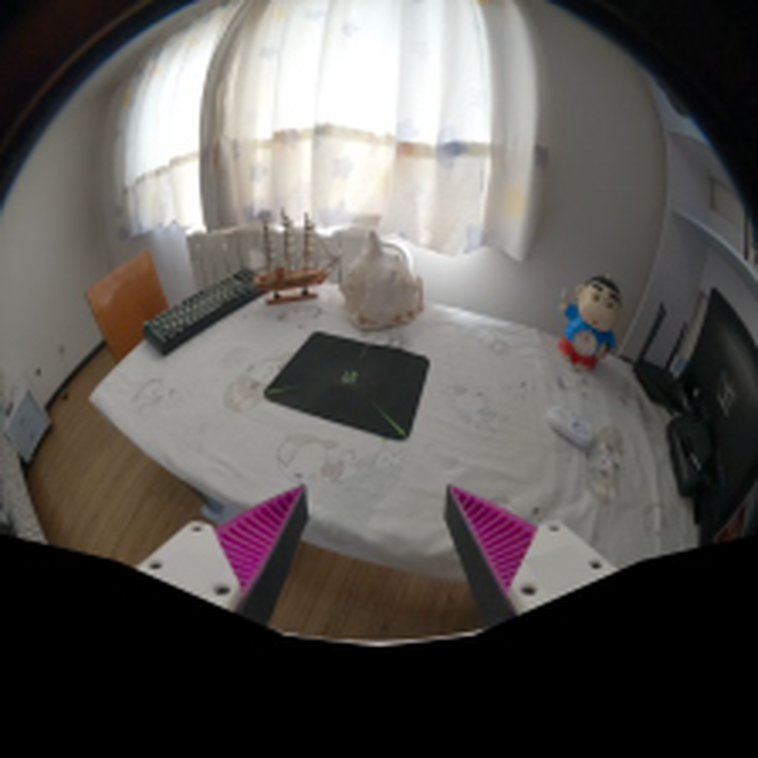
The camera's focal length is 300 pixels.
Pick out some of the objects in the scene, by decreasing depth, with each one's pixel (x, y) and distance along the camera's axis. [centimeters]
- white radiator: [211, 255]; 99.9 cm
- wooden model ship: [292, 282]; 66.5 cm
- black keyboard: [197, 313]; 58.6 cm
- cartoon boy figurine: [587, 340]; 55.2 cm
- black router: [367, 387]; 51.0 cm
- white computer mouse: [563, 421]; 45.0 cm

